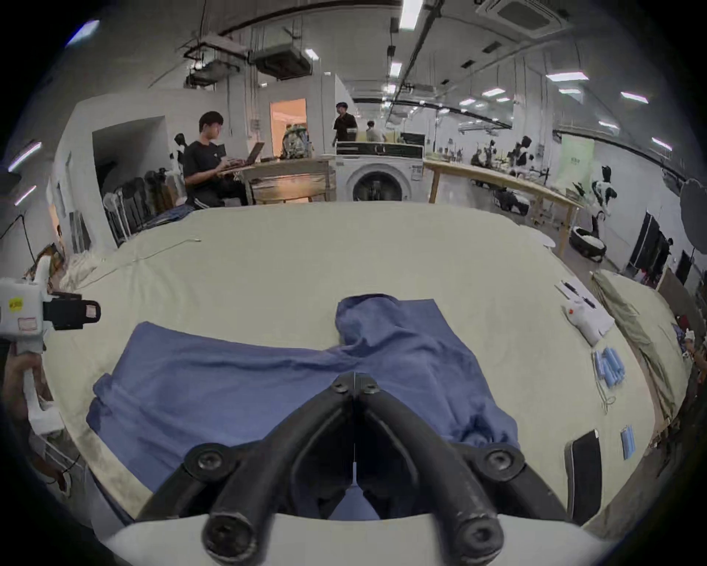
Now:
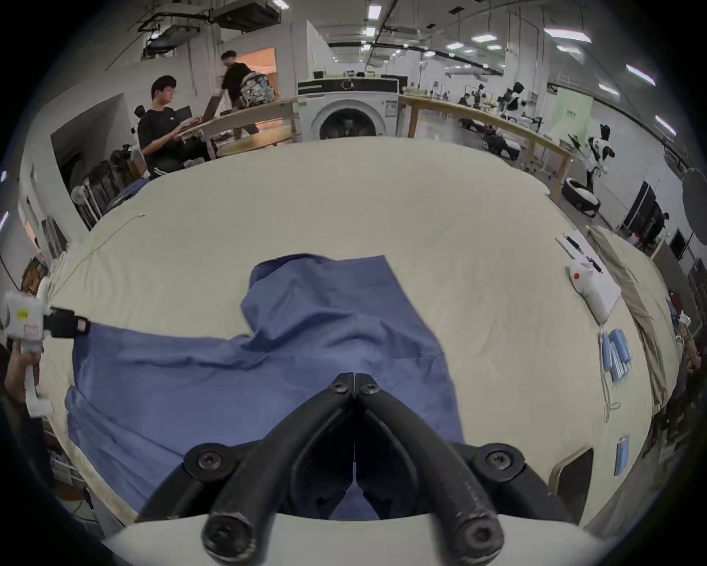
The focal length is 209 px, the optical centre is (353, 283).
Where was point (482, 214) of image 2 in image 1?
[496, 270]
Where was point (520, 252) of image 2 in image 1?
[526, 297]
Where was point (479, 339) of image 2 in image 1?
[499, 355]
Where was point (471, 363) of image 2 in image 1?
[495, 370]
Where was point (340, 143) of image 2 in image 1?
[378, 205]
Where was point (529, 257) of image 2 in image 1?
[533, 300]
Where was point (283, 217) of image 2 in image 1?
[348, 266]
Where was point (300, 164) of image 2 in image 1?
[350, 223]
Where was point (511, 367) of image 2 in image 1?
[523, 373]
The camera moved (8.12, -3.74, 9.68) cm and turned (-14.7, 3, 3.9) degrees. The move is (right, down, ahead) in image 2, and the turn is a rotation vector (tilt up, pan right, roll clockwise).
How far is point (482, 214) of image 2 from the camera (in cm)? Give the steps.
Same point in image 1: (496, 270)
Lens distortion: too large to triangulate
Estimated depth ≈ 35.1 cm
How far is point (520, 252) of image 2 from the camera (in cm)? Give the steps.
Same point in image 1: (526, 297)
Lens distortion: too large to triangulate
Estimated depth ≈ 28.7 cm
